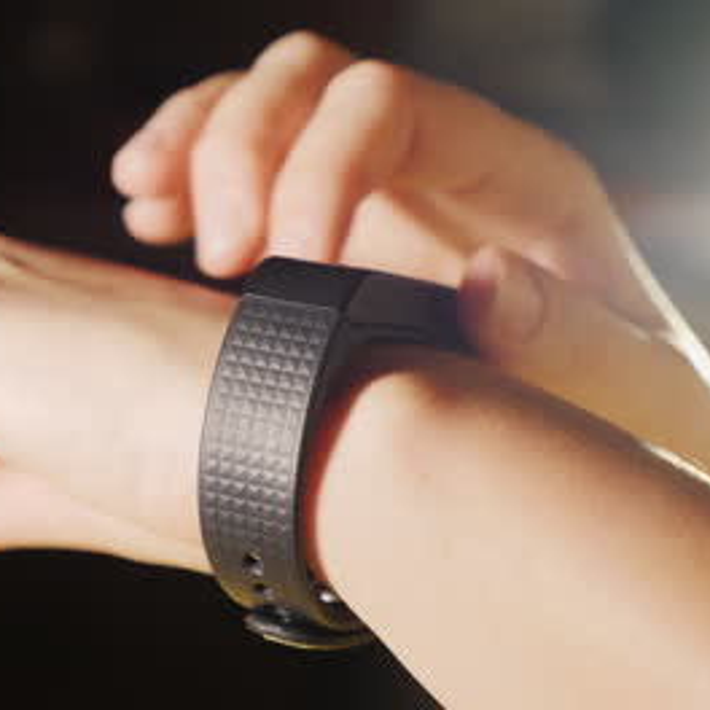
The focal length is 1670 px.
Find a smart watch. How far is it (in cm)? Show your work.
Location: (283, 426)
Opposite edges: (246, 625), (334, 267)
Apparent size = √((334 - 246)² + (625 - 267)²) = 369 px
Actual size ≈ 5.7 cm
Depth = focal length × actual size / apparent size = 1670 × 5.7 / 369 = 25.8 cm
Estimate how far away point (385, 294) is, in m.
0.269
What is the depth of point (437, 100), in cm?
34.2
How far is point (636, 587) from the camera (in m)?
0.238
